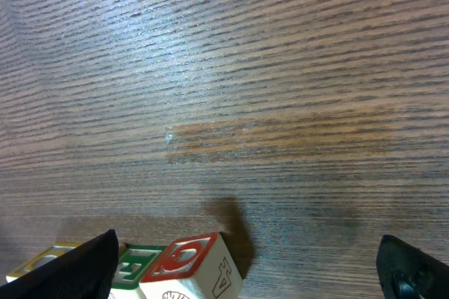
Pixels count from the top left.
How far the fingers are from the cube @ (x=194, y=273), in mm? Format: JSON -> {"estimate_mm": 27}
